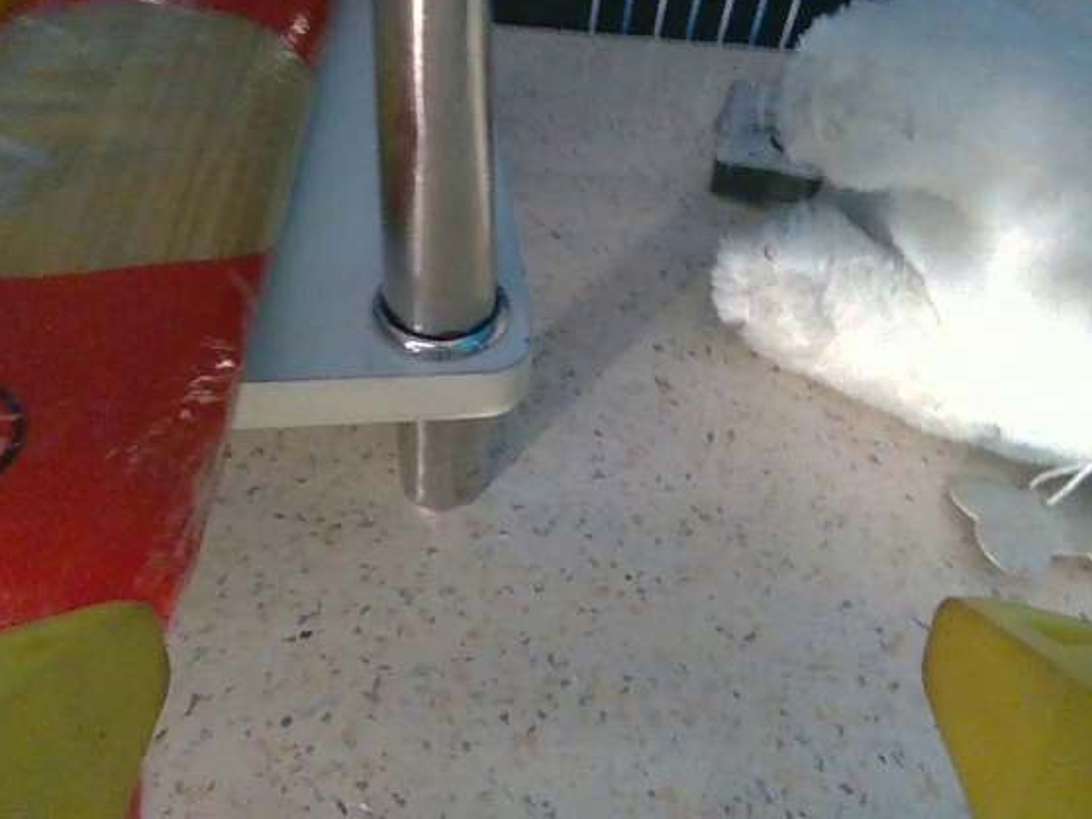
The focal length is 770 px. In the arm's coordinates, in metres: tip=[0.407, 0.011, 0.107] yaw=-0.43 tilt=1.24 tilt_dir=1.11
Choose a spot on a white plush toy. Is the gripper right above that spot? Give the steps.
White plush toy: pixel (981, 212)
Where the gripper would land: below the image
Gap right in the image ≈ 0.114 m
Gap up in the image ≈ 0.123 m
Image right, in the arm's axes = (cos(yaw), sin(yaw)) = (cos(-0.43), sin(-0.43)) = (0.909, -0.417)
Image up, in the arm's axes = (-sin(yaw), cos(yaw)) = (0.417, 0.909)
Move = gap right × image right + gap up × image up = 0.114 × (0.909, -0.417) + 0.123 × (0.417, 0.909) = (0.155, 0.064) m
New position = tip + move = (0.407, 0.011) + (0.155, 0.064) = (0.562, 0.075) m
Length of the move = √(0.155² + 0.064²) = 0.168 m
Lined up (within 0.02 m)? 0.168 ≥ 0.02, so no
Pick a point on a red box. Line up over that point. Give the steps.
Red box: pixel (79, 271)
Where the gripper would land: below the image
Gap right in the image ≈ -0.081 m
Gap up in the image ≈ 0.064 m
Image right, in the arm's axes = (cos(yaw), sin(yaw)) = (cos(-0.43), sin(-0.43)) = (0.909, -0.417)
Image up, in the arm's axes = (-sin(yaw), cos(yaw)) = (0.417, 0.909)
Move = gap right × image right + gap up × image up = -0.081 × (0.909, -0.417) + 0.064 × (0.417, 0.909) = (-0.047, 0.092) m
New position = tip + move = (0.407, 0.011) + (-0.047, 0.092) = (0.360, 0.103) m
Length of the move = √((-0.047)² + 0.092²) = 0.103 m
Lined up already (within 0.02 m)? 0.103 ≥ 0.02, so no
